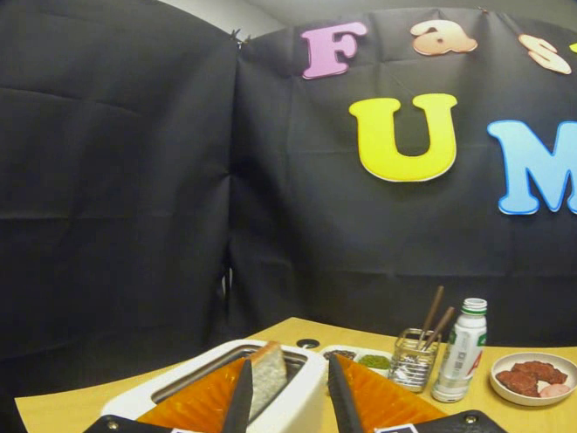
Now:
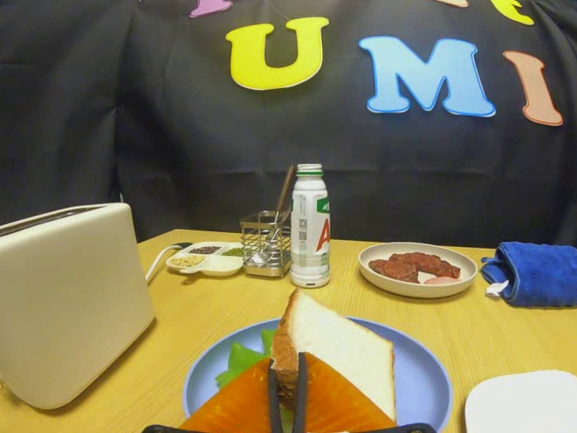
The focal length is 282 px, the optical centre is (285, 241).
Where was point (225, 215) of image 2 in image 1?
[349, 310]
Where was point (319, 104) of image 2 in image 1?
[450, 201]
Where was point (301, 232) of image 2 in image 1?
[457, 362]
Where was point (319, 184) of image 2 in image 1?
[481, 322]
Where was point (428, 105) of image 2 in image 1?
[554, 205]
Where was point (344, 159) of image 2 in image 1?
[474, 264]
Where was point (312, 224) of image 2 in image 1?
[470, 357]
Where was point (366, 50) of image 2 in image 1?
[495, 138]
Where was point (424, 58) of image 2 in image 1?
[550, 147]
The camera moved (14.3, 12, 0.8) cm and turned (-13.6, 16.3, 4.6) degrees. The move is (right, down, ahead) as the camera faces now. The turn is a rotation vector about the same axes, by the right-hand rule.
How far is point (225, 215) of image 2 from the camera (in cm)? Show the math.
In image 1: (349, 310)
Lens distortion: too large to triangulate
Depth ~ 80.4 cm
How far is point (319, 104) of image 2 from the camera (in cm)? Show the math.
In image 1: (450, 201)
Lens distortion: too large to triangulate
Depth ~ 65.6 cm
